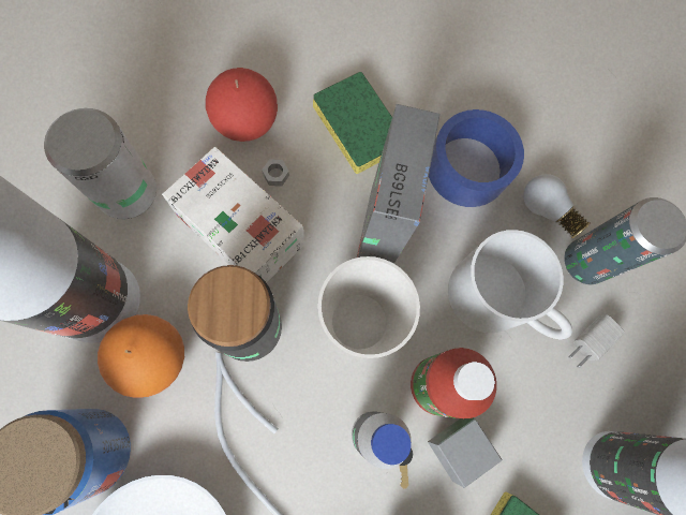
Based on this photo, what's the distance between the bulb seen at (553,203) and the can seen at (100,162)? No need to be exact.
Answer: 18 inches
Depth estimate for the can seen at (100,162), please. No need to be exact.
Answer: 18 inches
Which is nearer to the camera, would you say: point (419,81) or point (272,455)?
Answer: Point (272,455)
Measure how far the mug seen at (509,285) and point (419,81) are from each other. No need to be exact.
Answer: 10 inches
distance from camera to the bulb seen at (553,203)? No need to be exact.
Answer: 22 inches
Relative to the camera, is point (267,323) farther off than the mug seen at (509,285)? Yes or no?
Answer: No
